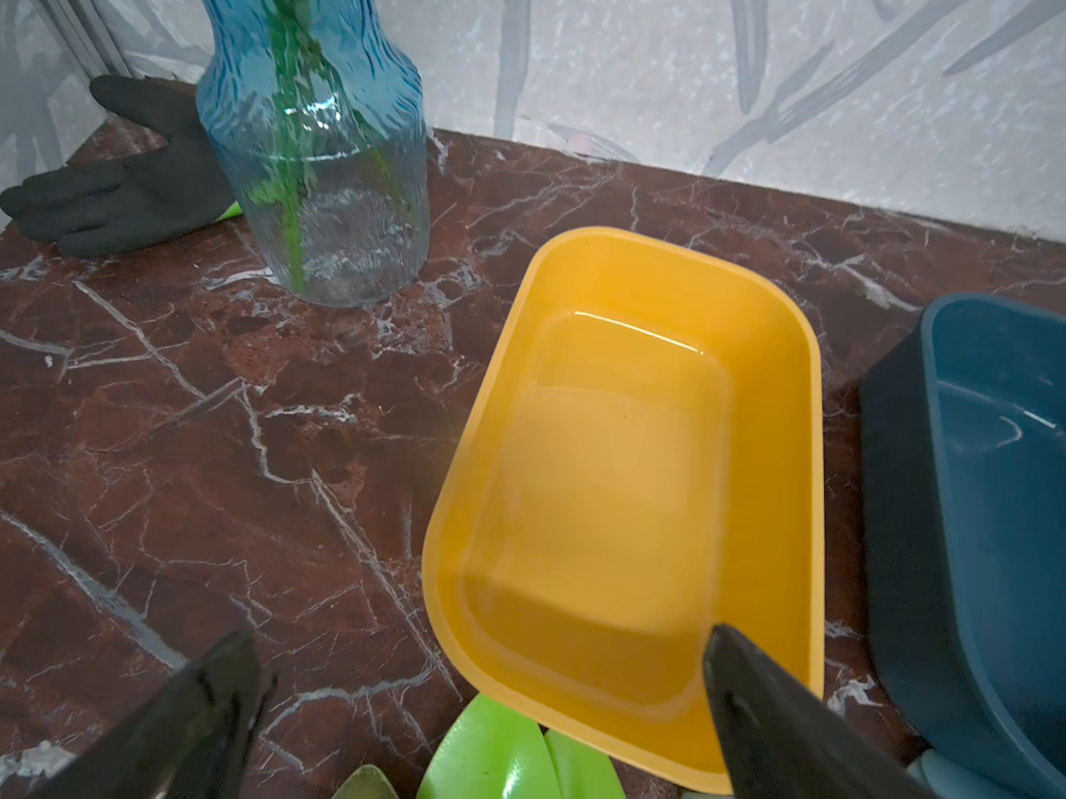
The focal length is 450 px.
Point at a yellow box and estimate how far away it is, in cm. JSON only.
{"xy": [811, 485], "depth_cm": 20.9}
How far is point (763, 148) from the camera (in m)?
0.408
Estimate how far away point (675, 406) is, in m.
0.295
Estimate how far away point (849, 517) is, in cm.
27.1
